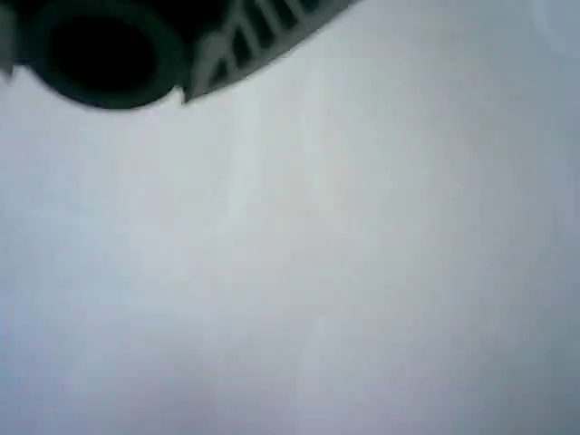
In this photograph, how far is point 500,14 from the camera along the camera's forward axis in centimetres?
16.9

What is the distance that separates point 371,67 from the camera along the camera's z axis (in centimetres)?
18.1

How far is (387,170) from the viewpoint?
0.657ft

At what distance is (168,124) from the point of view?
0.645 ft

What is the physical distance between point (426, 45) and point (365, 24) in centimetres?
2.7

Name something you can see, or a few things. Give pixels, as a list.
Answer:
- black sleeve (107,53)

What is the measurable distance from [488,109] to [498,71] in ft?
0.05

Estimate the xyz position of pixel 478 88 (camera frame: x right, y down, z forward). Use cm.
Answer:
(8.5, -5.4, 18.1)

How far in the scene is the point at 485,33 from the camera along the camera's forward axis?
17.2 centimetres

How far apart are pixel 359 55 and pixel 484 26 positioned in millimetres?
52

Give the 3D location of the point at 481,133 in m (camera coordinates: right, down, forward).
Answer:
(0.090, -0.036, 0.190)

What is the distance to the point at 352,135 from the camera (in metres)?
0.19

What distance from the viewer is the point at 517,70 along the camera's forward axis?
0.18 meters

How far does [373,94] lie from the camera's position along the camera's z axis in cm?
18.6

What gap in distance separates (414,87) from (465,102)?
0.02 meters
